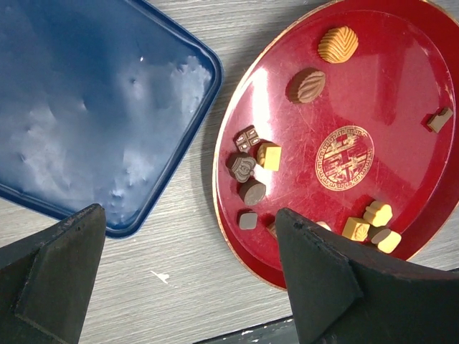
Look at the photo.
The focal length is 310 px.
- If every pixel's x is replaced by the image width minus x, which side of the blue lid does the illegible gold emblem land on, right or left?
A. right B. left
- B
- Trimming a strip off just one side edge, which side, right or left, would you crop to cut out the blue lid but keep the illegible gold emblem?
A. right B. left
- B
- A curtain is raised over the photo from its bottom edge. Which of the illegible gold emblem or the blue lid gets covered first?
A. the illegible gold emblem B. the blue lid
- A
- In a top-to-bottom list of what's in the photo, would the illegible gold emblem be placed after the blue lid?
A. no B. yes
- B
